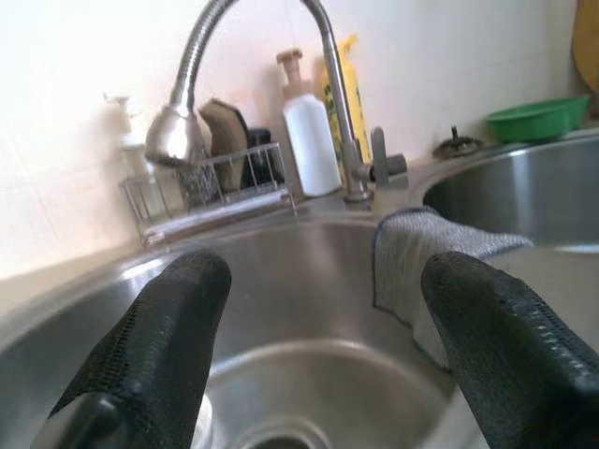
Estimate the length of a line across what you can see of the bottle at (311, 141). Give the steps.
True size ≈ 18.3 cm
Opposite edges: (289, 51), (324, 193)
Size in pixels = √((324 - 289)² + (193 - 51)²) = 146 px
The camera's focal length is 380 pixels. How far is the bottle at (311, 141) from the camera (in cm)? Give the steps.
Distance = focal length · true size / size in pixels = 380 · 18.3 / 146 = 47.6 cm
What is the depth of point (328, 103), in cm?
51.3
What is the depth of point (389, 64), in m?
0.559
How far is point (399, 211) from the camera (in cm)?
37.2
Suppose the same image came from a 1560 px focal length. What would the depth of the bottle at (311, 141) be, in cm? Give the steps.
Distance = focal length · true size / size in pixels = 1560 · 18.3 / 146 = 195.5 cm
